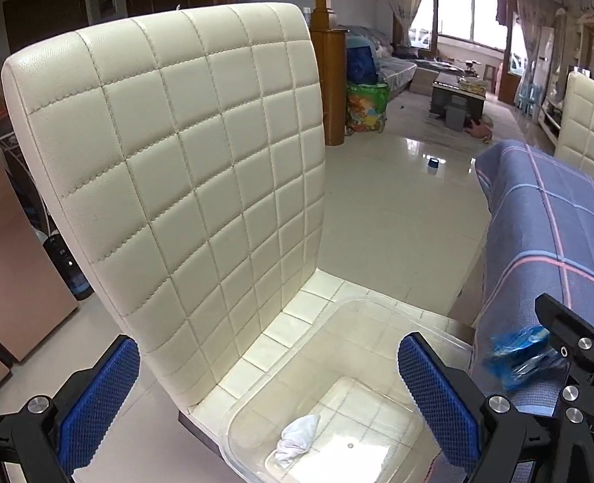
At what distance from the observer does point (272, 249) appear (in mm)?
461

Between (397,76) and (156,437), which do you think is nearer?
(156,437)

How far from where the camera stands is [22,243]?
2.601 ft

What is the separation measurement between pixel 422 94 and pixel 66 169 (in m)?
4.503

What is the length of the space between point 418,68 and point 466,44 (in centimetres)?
171.6

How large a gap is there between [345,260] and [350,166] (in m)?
0.893

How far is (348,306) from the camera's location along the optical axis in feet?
1.272

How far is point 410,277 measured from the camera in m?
1.270

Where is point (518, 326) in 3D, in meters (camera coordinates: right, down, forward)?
(0.181, 0.065, 0.202)

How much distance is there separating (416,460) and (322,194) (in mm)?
437

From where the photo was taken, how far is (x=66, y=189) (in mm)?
178

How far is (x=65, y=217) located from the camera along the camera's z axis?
0.185 meters

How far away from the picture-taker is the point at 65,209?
18.2 centimetres

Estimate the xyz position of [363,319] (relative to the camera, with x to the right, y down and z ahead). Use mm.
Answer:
(88, 102, 401)

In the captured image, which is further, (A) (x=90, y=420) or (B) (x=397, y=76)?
(B) (x=397, y=76)

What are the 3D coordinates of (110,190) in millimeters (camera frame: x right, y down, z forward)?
(-143, -41, 212)

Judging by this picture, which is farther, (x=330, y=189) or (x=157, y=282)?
(x=330, y=189)

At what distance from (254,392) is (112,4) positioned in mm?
3788

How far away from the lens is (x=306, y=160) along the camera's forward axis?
17.56 inches

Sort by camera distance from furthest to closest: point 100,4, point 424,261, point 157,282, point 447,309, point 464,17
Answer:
point 464,17 > point 100,4 > point 424,261 > point 447,309 > point 157,282

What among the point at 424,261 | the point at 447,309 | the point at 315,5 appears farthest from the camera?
the point at 315,5

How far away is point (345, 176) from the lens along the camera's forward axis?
6.266 feet

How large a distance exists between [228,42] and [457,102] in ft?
10.140
